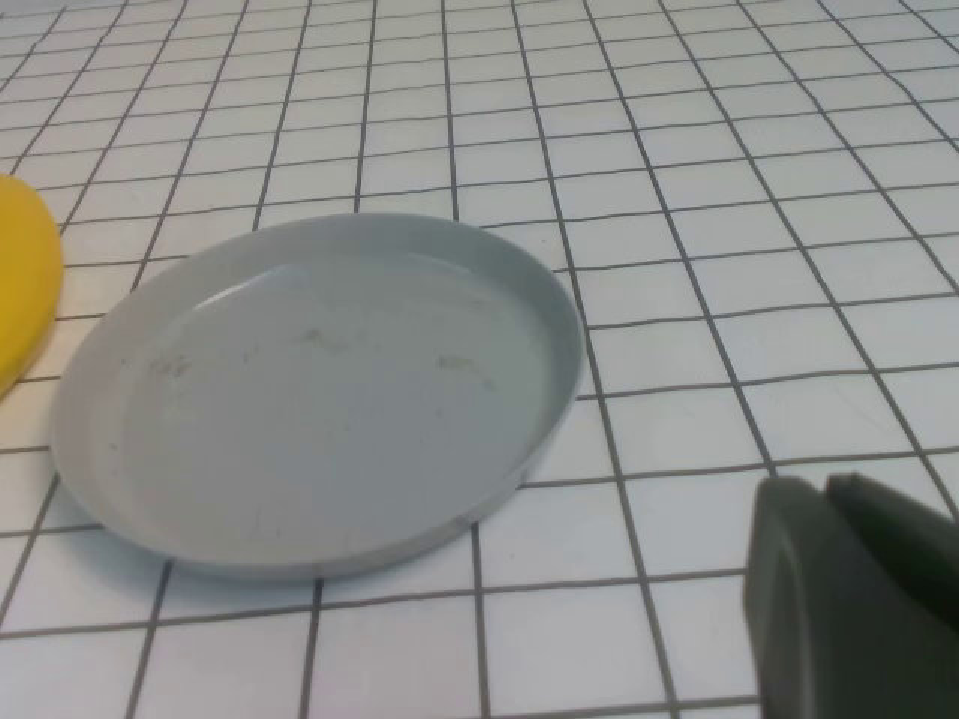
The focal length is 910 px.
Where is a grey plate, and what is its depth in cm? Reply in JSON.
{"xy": [331, 390], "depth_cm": 33.7}
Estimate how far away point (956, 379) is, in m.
0.31
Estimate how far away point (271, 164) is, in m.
0.48
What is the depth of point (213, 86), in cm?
56.5
